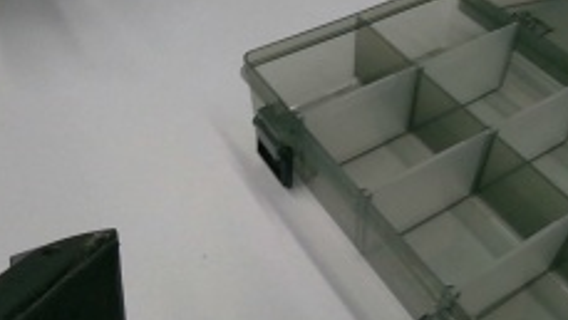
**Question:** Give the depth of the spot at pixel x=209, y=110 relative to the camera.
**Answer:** I'd say 29.6 centimetres.

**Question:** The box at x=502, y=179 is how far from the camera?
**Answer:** The depth is 21.9 centimetres.

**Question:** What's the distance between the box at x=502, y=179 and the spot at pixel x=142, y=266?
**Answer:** Approximately 15.6 centimetres.

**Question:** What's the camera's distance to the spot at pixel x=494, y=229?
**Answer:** I'd say 22.9 centimetres.

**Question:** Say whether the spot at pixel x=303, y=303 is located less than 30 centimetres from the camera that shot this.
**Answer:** Yep.

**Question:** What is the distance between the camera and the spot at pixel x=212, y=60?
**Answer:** Approximately 32.5 centimetres.

